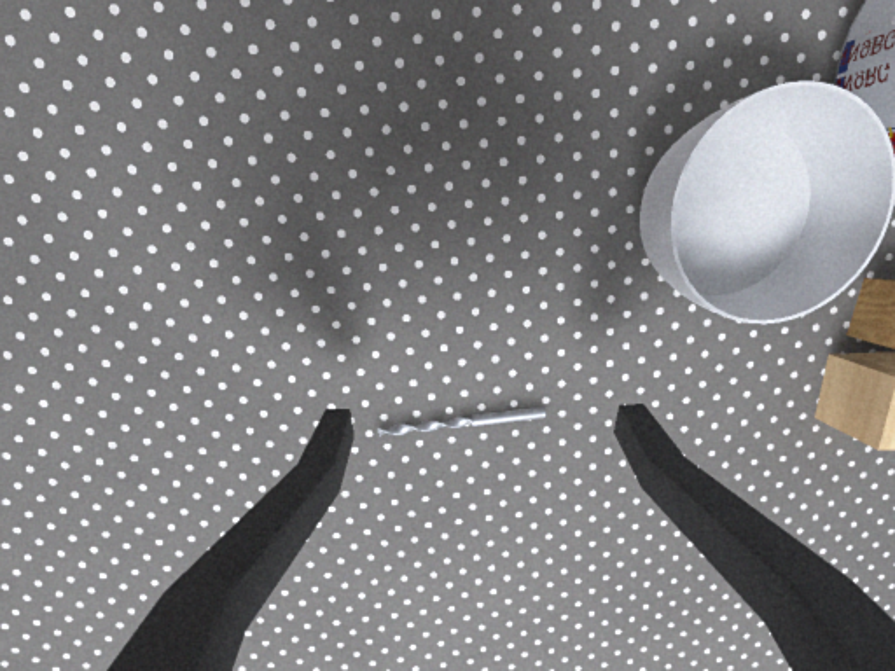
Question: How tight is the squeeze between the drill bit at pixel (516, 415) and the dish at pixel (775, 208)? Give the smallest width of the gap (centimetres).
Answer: 6.0 cm.

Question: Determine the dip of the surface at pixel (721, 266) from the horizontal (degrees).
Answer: 0°.

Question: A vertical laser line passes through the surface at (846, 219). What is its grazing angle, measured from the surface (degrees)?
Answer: 7°.

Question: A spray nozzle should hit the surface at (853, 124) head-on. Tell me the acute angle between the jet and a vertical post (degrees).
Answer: 87°.

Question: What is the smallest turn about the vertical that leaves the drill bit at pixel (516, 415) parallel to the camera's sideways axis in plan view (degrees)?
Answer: 5°.

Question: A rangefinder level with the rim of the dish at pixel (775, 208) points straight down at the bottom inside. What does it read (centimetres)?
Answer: 2.4 cm.

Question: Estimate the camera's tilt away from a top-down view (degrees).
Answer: 16°.

